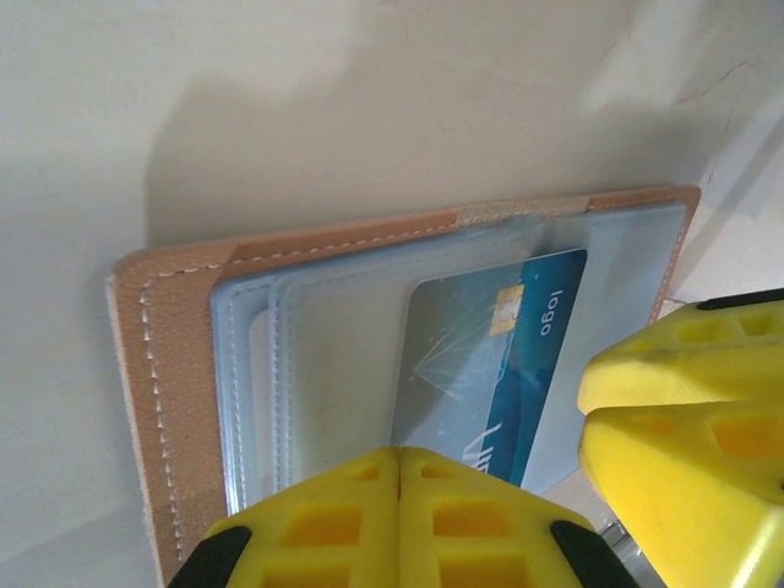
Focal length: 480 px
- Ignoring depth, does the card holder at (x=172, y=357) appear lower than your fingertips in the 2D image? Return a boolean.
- False.
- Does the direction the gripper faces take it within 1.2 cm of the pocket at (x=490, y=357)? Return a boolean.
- False
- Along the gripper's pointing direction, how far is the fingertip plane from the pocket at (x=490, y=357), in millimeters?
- About 18 mm.
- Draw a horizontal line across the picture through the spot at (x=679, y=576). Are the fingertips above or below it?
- Above.
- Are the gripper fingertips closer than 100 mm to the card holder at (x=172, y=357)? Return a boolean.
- True
